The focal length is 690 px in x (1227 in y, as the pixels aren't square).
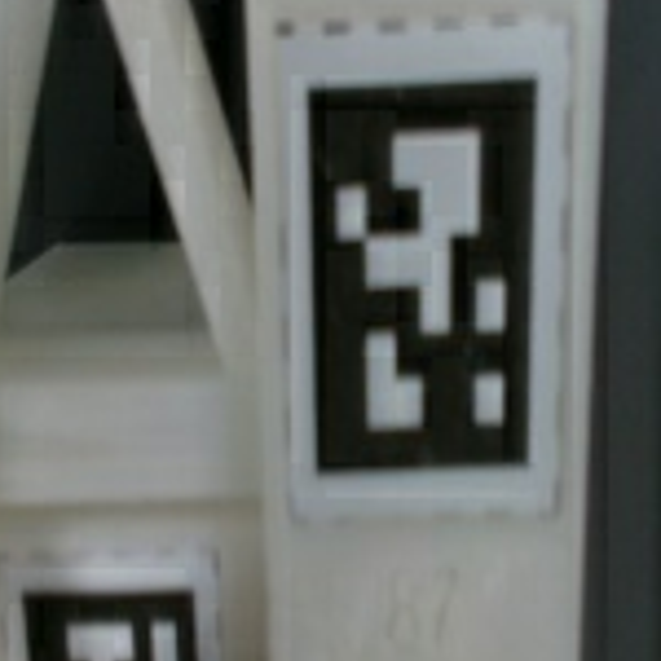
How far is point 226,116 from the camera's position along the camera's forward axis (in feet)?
0.559

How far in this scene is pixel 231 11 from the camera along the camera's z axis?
16.7 cm

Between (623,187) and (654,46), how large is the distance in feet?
0.063

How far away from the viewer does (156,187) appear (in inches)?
6.88

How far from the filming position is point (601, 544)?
0.586 feet

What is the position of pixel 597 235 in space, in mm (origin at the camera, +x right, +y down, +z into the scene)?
(65, -13, 169)

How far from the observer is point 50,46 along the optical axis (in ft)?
0.563

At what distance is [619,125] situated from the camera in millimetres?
165

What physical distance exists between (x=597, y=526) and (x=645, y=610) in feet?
0.064

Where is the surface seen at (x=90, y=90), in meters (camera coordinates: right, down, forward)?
(-0.057, -0.032, 0.173)

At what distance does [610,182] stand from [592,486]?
0.044 metres

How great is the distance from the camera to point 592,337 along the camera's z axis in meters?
0.172

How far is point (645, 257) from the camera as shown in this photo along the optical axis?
6.63 inches

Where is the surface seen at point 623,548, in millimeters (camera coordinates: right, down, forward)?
(77, 32, 178)

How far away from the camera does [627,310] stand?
0.559ft
